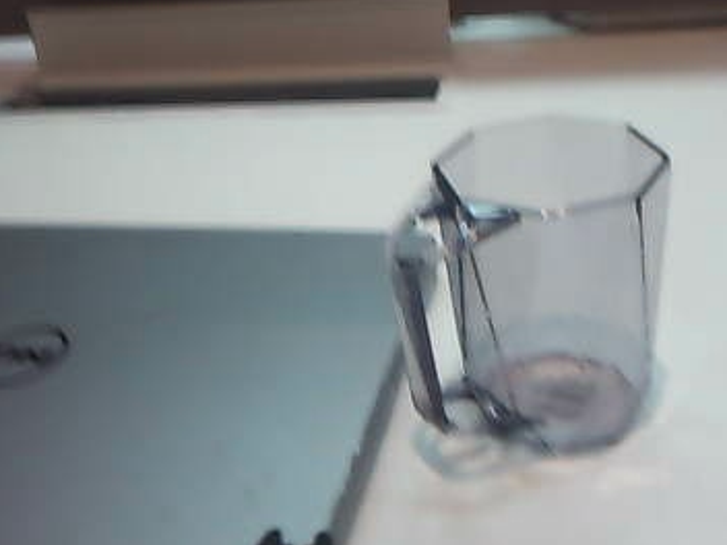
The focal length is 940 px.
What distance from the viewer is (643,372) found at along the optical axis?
13.18 inches

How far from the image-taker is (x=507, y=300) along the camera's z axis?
0.312m

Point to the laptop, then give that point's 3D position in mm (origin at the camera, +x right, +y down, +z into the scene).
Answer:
[85,403], at (-108, 51, 375)

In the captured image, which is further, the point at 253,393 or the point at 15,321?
the point at 15,321

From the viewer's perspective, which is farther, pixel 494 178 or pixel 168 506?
pixel 494 178

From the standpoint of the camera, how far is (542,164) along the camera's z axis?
0.356 metres

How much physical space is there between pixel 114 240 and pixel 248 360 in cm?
14.3

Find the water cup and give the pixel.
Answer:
[552, 281]

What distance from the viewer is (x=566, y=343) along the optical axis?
1.041 ft

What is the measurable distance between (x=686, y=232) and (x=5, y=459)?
12.77 inches

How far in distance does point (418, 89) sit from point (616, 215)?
1.349 feet

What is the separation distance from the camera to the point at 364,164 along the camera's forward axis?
1.913 ft

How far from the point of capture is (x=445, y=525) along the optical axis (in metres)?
0.324

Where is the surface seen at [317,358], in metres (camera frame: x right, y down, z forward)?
(-0.019, 0.034, 0.381)

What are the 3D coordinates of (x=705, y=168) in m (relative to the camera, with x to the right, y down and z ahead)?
(0.192, -0.059, 0.521)

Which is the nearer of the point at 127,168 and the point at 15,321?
the point at 15,321

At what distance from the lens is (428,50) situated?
0.736 metres

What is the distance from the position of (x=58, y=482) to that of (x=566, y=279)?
190 millimetres

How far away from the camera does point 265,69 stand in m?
0.773
